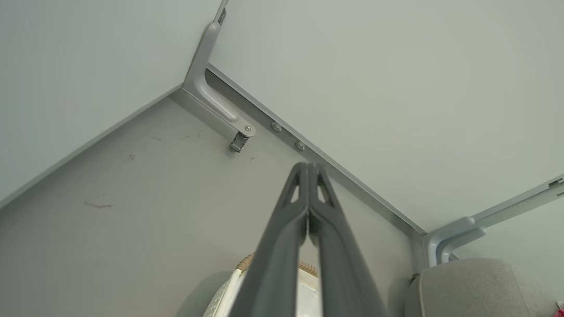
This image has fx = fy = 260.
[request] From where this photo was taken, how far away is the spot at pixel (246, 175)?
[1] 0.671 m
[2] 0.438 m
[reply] [1]
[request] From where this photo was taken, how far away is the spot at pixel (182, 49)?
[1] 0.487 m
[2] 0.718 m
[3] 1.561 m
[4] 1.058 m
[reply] [1]
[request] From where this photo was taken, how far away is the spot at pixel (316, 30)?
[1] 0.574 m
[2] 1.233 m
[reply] [1]
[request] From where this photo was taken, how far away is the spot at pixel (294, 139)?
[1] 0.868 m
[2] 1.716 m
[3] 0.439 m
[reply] [1]
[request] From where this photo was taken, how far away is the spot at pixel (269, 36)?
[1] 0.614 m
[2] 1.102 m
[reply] [1]
